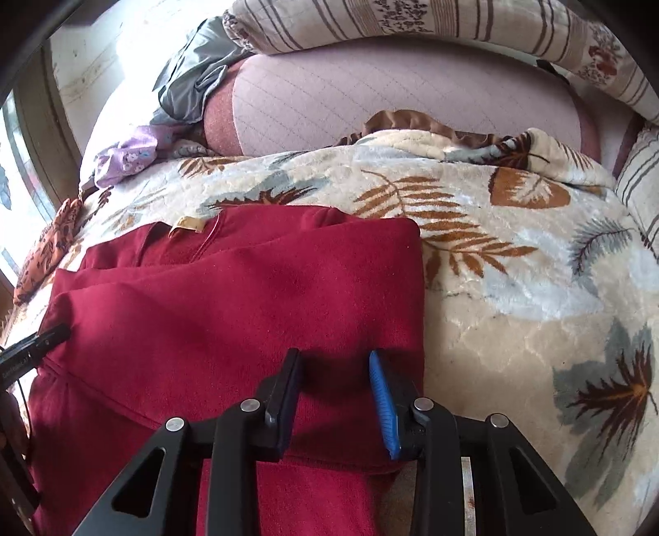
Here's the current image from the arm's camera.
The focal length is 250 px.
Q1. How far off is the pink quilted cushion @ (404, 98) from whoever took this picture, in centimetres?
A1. Around 27.7 centimetres.

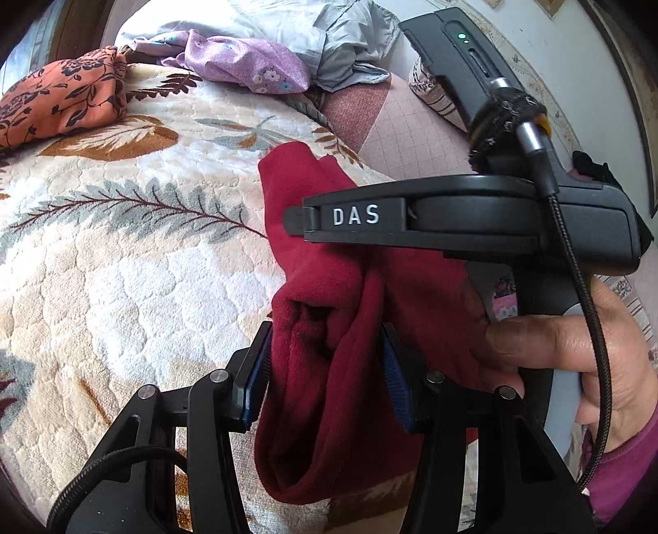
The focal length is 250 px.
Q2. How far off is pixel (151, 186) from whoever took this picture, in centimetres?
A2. Around 17.6 centimetres.

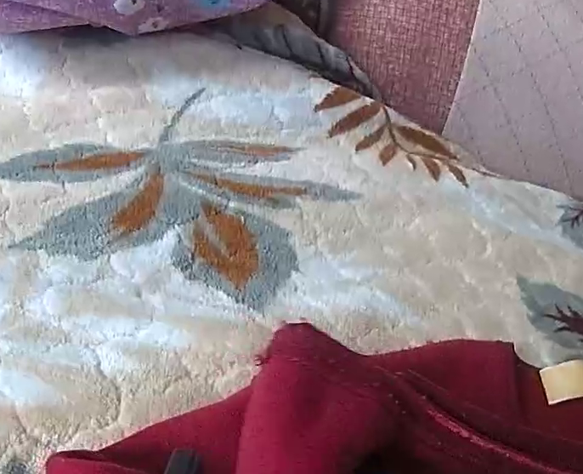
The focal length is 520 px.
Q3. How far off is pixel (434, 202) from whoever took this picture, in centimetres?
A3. Around 29.8 centimetres.

